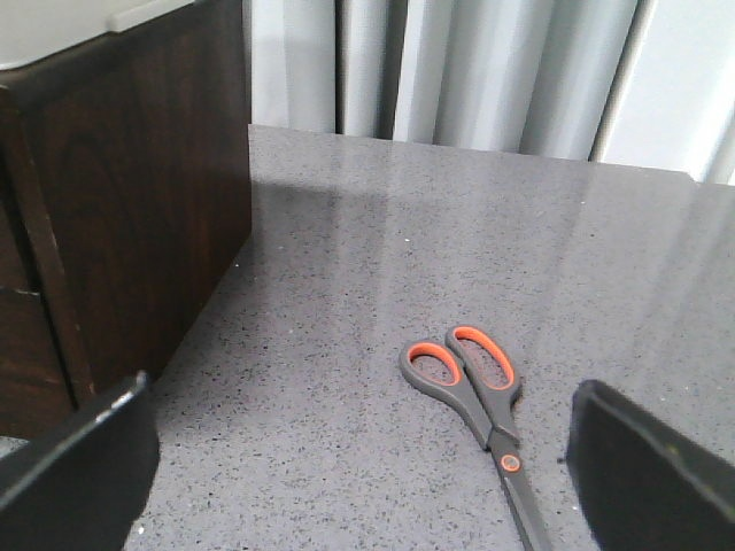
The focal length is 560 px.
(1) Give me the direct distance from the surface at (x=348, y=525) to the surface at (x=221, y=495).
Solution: The distance of the surface at (x=348, y=525) from the surface at (x=221, y=495) is about 69 mm.
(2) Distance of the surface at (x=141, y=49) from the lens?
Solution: The z-distance from the camera to the surface at (x=141, y=49) is 282 mm.
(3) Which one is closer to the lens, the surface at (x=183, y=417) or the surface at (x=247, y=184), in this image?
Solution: Of the surface at (x=183, y=417) and the surface at (x=247, y=184), nearest the camera position is the surface at (x=183, y=417).
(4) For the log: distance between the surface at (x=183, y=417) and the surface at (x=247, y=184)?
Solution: The segment joining the surface at (x=183, y=417) and the surface at (x=247, y=184) has a length of 216 mm.
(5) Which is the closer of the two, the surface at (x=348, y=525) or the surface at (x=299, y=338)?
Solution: The nearer to the camera, of the surface at (x=348, y=525) and the surface at (x=299, y=338), is the surface at (x=348, y=525).
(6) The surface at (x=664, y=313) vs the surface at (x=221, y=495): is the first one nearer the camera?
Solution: No.
